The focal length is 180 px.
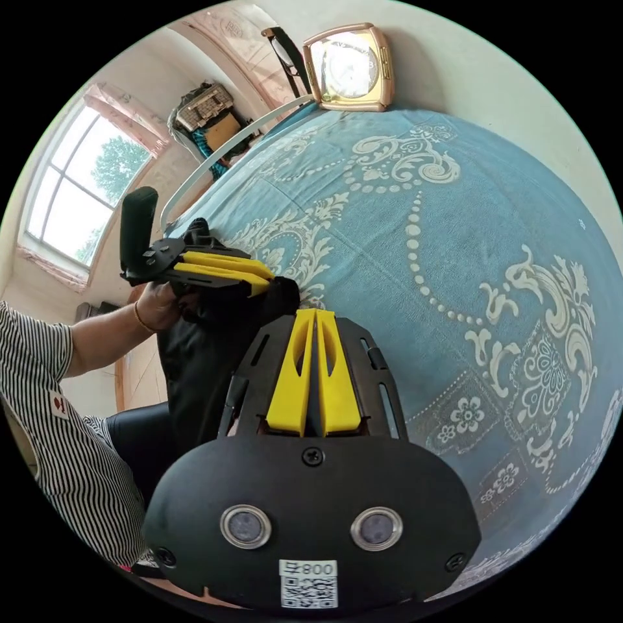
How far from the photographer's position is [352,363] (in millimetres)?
82

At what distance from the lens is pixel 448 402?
0.12m

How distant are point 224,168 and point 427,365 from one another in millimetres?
2035

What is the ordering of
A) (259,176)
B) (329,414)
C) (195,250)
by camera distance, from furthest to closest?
(259,176) → (195,250) → (329,414)

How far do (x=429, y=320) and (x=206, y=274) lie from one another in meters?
0.21

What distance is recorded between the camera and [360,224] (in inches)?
7.86

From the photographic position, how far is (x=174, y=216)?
1.73 metres

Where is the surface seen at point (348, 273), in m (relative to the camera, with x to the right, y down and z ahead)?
(0.041, -0.048, 0.189)

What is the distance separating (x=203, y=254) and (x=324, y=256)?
0.456 feet

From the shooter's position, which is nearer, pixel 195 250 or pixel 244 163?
pixel 195 250

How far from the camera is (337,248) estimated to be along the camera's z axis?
8.00 inches

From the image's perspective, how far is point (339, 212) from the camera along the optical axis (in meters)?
0.22

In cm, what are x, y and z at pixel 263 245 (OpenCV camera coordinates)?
(-7.0, -11.0, 25.9)

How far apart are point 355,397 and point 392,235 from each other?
18.2cm

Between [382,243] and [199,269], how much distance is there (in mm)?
195

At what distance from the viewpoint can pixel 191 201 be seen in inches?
67.39

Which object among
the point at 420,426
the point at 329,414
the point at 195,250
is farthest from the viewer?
the point at 195,250

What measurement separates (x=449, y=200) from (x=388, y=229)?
0.10 meters

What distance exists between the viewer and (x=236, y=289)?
16.9 cm

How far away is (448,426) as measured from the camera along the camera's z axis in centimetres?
11.0

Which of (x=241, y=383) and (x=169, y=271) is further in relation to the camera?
(x=169, y=271)

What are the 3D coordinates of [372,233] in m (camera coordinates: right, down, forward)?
(0.071, -0.096, 0.190)

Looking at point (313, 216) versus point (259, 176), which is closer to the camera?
point (313, 216)
